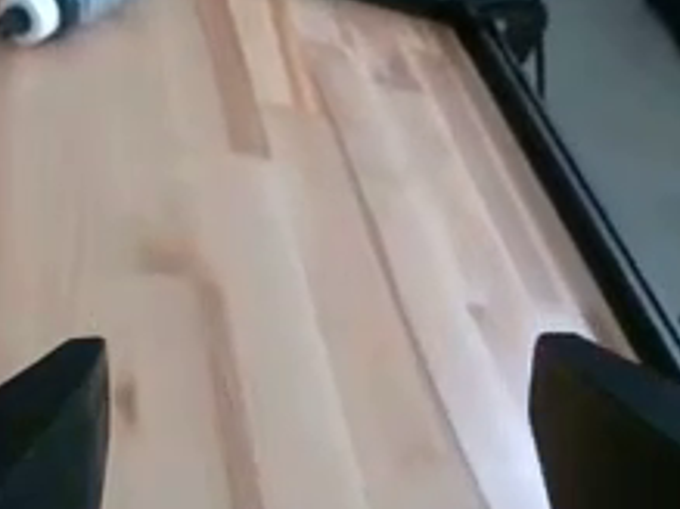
[INFO] farthest of the point at <119, 103> and the point at <181, 463>: the point at <119, 103>
[INFO] depth reading for the point at <625, 103>: 3046mm
[INFO] the point at <72, 482> depth value: 88mm
[INFO] the point at <467, 395> depth: 454mm
